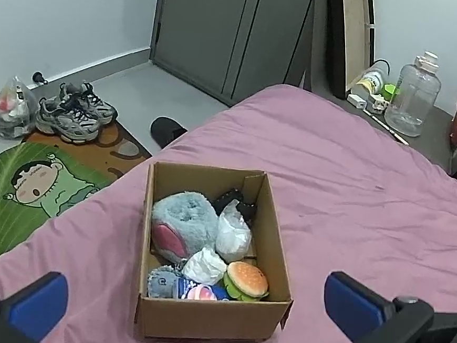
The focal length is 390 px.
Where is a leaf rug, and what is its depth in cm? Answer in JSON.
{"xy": [43, 176], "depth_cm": 118.4}
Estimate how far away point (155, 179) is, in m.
0.512
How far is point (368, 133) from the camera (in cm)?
81.1
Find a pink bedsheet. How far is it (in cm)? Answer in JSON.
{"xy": [364, 207], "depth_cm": 63.9}
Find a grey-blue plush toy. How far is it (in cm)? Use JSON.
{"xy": [183, 229], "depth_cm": 46.1}
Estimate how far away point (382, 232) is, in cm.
60.0
